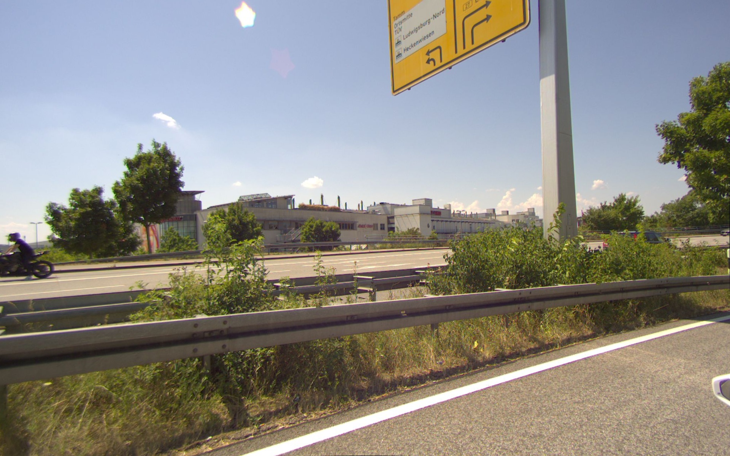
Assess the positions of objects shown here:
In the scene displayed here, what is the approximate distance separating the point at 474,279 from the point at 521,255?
2.93 feet

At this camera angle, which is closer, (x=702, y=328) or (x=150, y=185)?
(x=702, y=328)

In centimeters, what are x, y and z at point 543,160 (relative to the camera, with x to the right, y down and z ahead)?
(351, -134, 748)

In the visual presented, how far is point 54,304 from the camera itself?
757cm

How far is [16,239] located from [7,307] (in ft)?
27.3

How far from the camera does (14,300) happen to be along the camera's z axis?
26.2 feet

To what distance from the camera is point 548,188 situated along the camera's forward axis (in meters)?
7.38

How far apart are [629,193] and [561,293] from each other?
6179 cm

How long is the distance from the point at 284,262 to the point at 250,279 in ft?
47.4

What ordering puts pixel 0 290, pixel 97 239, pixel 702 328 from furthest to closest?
pixel 97 239, pixel 0 290, pixel 702 328

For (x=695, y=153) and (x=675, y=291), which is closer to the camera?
(x=675, y=291)

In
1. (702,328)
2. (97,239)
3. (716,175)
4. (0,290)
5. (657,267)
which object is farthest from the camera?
(97,239)

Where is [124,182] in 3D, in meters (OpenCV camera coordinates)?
(-15.92, -3.07, 24.55)

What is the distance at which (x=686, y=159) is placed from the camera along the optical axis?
42.8 ft

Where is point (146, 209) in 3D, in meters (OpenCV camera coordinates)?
(-14.64, -1.31, 24.78)

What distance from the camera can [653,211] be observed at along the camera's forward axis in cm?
6062

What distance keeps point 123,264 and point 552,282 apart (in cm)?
1859

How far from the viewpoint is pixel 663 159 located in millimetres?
15660

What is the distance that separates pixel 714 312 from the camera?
6.73 metres

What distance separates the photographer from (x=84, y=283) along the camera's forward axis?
10858 millimetres

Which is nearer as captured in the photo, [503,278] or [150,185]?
[503,278]

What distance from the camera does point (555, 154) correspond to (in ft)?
24.1

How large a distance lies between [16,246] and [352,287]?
14785 millimetres
